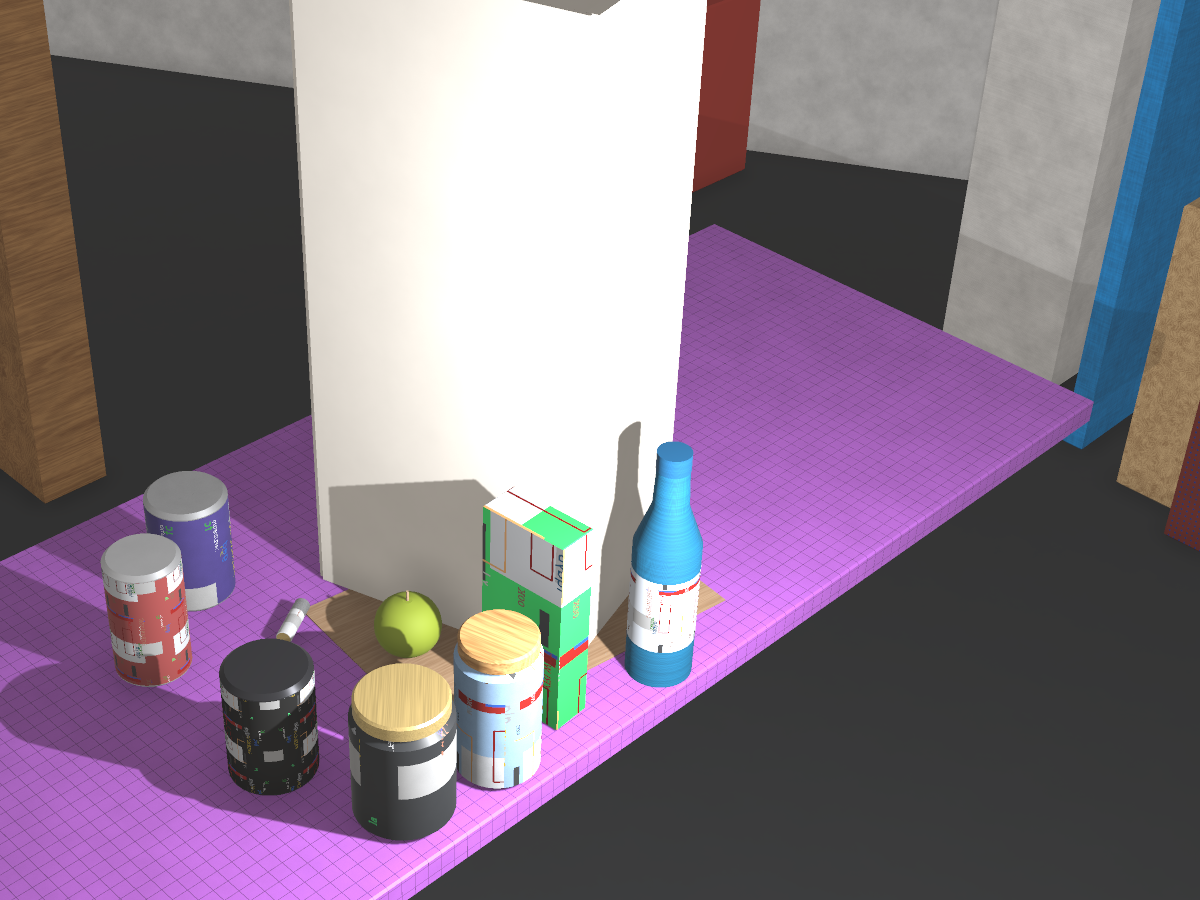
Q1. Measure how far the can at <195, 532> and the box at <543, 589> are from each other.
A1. 1.1 feet

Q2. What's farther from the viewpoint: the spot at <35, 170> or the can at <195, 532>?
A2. the spot at <35, 170>

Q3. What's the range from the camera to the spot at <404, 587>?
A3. 5.5 feet

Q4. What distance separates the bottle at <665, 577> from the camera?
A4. 5.1 feet

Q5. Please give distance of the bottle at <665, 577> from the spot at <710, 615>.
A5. 0.5 feet

